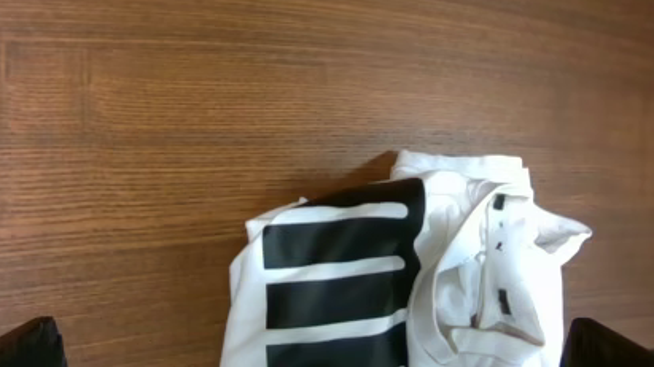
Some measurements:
the white fabric at <495, 245> fingertip range (centimetres): 19.9
